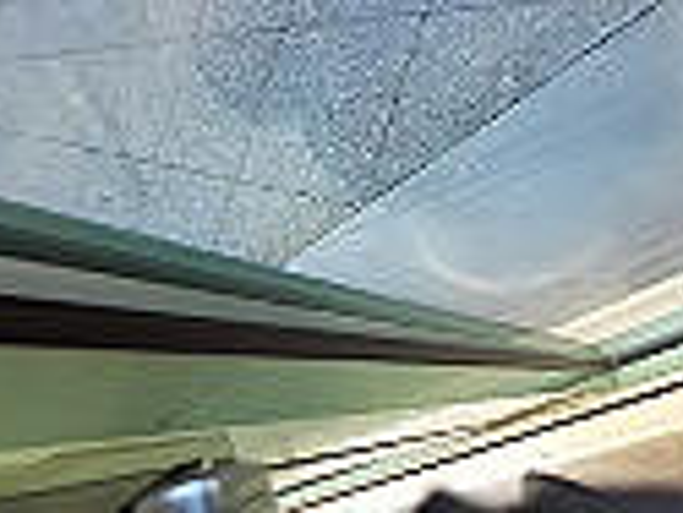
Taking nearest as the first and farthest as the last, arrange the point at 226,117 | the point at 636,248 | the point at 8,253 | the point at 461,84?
the point at 8,253, the point at 636,248, the point at 461,84, the point at 226,117

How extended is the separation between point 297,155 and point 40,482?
110.0cm

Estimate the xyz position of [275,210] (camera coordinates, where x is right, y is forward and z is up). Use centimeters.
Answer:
(-17.0, 125.7, 12.0)

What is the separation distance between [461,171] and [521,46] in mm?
269

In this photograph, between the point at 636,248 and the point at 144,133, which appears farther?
the point at 144,133

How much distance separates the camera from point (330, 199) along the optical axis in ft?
3.914

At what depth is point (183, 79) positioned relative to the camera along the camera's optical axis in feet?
4.714

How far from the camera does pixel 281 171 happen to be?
4.112 ft

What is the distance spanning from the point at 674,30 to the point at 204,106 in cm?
108.1

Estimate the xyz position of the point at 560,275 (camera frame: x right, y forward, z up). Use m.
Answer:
(0.411, 0.974, -0.036)

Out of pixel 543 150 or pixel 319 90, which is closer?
pixel 543 150

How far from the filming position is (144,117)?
149.8 centimetres

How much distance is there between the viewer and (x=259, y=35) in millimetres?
1322

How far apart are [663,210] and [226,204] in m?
0.971

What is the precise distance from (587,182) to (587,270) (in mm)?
162

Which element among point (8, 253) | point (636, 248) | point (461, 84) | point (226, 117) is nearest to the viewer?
point (8, 253)

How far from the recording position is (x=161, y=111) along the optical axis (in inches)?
57.69

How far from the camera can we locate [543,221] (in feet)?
3.228

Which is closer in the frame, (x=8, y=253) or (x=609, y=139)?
(x=8, y=253)

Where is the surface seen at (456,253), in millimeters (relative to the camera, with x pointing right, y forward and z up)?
(238, 1060, 6)

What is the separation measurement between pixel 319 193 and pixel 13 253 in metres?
1.062

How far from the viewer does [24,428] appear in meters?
0.164

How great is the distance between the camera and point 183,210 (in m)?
1.402
